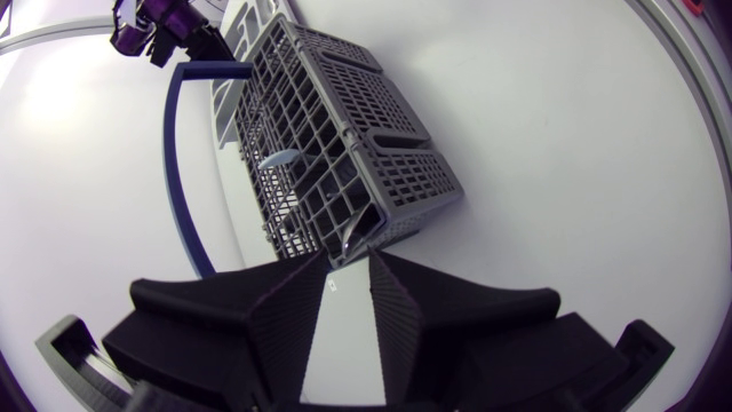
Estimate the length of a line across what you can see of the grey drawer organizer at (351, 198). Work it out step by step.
Physical size ≈ 17.7 cm
Opposite edges: (252, 184), (398, 92)
Size in pixels = √((398 − 252)² + (184 − 92)²) = 173 px
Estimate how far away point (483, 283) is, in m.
0.215
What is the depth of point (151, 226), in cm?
54.9
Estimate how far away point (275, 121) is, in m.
0.217
